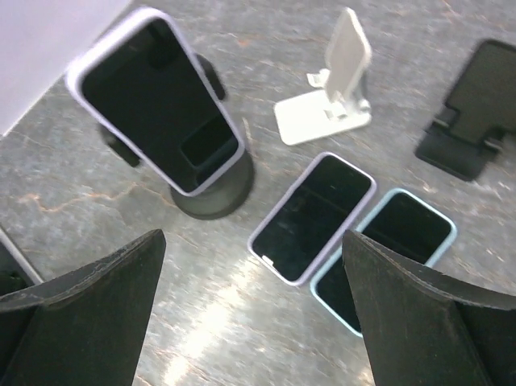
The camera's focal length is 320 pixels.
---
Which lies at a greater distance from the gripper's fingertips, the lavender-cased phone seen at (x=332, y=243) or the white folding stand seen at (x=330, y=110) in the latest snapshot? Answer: white folding stand
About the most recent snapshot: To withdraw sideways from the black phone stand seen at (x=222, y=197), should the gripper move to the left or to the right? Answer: right
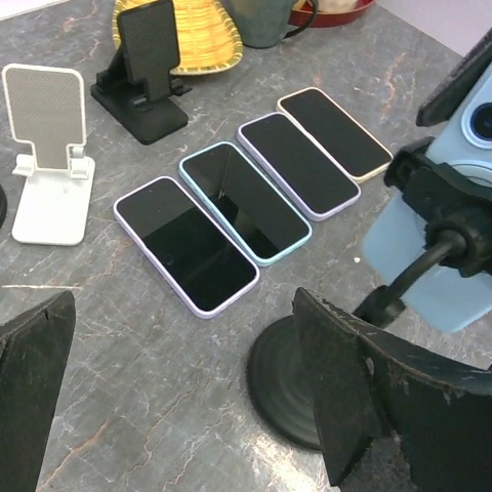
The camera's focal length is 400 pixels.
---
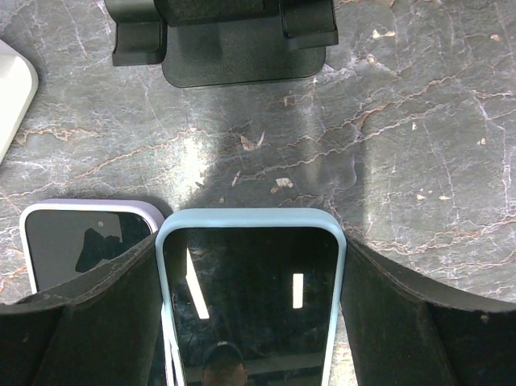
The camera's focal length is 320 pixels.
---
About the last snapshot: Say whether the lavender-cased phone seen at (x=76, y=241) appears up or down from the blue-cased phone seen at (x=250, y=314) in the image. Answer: up
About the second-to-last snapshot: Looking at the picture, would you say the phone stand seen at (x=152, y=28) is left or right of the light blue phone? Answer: left
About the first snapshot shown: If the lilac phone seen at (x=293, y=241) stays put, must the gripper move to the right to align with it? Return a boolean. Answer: True
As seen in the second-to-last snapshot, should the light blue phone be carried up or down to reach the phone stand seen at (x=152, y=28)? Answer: up
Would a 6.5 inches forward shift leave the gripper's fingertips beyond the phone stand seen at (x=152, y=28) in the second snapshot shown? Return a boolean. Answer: False
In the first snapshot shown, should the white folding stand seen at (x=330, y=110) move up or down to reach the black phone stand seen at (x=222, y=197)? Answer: down
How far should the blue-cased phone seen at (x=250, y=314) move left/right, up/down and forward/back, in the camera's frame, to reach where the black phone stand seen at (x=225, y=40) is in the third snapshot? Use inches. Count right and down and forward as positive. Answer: [-0.4, -4.6, -0.5]
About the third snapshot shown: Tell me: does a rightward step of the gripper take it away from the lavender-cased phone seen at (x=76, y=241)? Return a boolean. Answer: True
